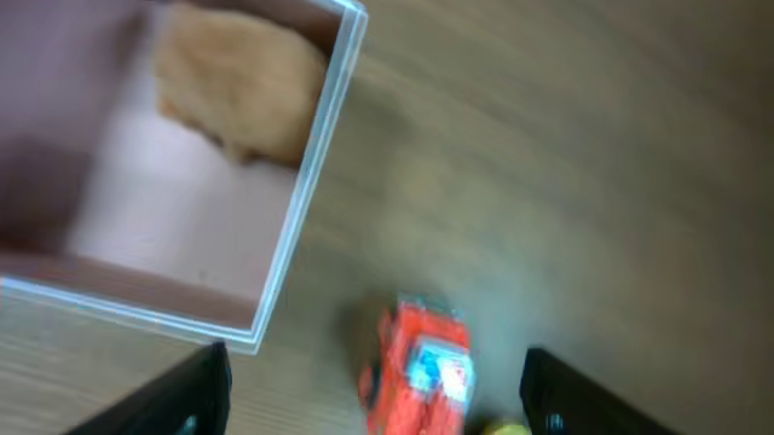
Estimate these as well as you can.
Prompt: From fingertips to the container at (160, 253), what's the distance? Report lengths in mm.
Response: 240 millimetres

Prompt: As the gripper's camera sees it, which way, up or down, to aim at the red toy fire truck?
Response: down

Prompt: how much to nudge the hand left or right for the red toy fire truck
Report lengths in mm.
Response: 19 millimetres to the right

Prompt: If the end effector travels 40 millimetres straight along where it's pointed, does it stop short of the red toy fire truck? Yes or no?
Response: yes

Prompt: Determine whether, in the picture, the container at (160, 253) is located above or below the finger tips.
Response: above

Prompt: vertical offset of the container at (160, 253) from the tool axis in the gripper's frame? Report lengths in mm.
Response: 67 millimetres down

